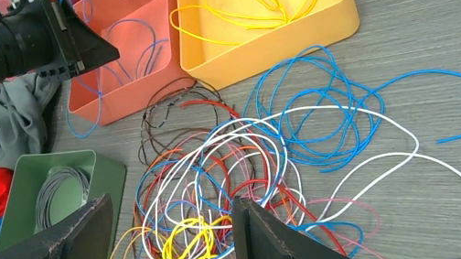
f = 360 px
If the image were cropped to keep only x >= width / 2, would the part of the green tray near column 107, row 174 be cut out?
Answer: yes
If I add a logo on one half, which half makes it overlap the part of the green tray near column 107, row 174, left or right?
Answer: left
